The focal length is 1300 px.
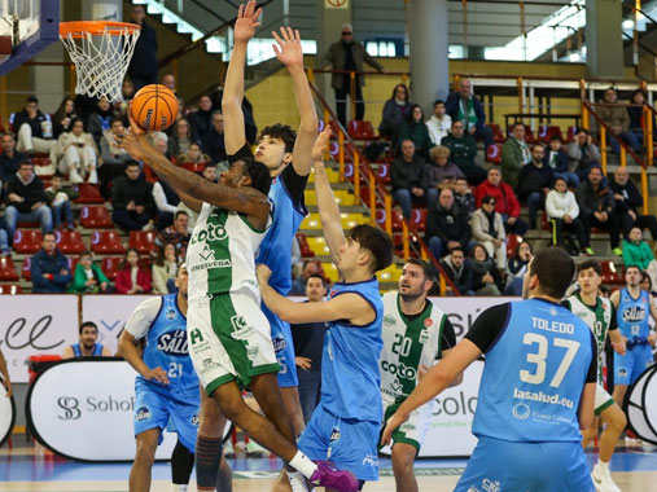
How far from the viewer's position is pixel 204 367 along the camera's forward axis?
6.68 m

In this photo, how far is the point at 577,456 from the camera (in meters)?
5.66

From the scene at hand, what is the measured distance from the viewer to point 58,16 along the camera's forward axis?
9044mm

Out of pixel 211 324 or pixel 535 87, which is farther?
pixel 535 87

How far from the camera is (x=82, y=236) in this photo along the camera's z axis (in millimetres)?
19168

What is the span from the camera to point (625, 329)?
50.7 feet

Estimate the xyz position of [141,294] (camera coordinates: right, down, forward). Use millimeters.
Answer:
(-2294, 597, 15890)

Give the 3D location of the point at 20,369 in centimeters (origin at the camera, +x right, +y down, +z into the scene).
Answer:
(-371, 149, 1553)

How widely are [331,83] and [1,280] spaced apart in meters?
8.24

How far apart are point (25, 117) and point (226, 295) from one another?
46.8ft

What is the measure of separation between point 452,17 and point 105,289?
14497 mm

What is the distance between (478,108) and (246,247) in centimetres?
1642

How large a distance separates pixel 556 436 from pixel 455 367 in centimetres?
55

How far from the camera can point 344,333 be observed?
24.1 ft

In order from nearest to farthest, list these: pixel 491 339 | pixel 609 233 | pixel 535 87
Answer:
pixel 491 339 < pixel 609 233 < pixel 535 87

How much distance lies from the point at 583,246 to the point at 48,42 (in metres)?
13.4

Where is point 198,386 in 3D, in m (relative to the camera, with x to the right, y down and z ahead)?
(-0.91, 0.99, 9.12)

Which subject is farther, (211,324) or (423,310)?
(423,310)

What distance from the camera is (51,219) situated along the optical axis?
18.6 meters

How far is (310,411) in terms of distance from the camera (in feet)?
34.8

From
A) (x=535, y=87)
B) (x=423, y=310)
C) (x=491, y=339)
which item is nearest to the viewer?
(x=491, y=339)

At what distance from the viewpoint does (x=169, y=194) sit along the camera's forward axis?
1917cm

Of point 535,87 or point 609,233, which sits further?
point 535,87
